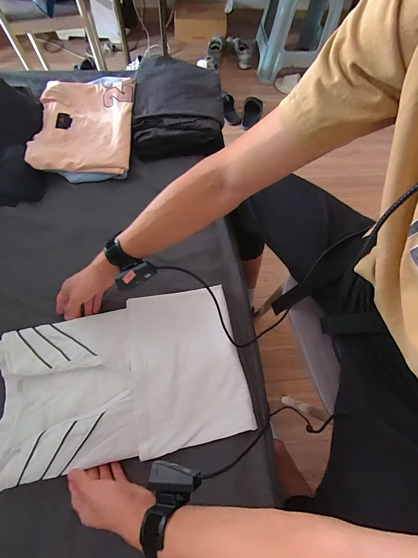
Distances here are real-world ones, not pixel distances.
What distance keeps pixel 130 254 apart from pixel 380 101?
1.238 feet

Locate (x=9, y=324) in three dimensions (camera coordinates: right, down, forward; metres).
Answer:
(-0.420, 0.095, 0.526)

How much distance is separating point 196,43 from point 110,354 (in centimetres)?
199.5

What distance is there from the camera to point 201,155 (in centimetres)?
71.5

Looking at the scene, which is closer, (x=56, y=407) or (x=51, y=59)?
(x=56, y=407)

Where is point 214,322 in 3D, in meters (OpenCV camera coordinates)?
(0.011, 0.091, 0.546)

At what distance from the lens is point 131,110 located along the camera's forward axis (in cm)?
70.6

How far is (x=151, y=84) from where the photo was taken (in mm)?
713

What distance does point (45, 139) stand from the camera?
66.6cm

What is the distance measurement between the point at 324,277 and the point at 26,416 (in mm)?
621

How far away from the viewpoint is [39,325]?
0.519 meters

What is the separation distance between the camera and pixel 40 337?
0.504 meters

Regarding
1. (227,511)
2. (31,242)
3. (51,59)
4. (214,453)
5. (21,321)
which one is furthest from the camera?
(51,59)

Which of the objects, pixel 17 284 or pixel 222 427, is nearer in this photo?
pixel 222 427

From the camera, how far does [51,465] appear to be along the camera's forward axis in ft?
1.435

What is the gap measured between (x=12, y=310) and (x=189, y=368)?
398 millimetres

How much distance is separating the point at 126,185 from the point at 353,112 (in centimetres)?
56.2

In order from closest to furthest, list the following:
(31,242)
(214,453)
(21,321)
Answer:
(214,453) < (21,321) < (31,242)

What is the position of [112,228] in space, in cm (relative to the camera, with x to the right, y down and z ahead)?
(-23.2, -12.3, 59.5)

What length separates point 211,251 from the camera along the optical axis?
0.623m

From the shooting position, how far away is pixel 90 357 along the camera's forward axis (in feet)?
1.650

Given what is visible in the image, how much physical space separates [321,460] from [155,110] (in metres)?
1.167

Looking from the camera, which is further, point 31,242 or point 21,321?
point 31,242
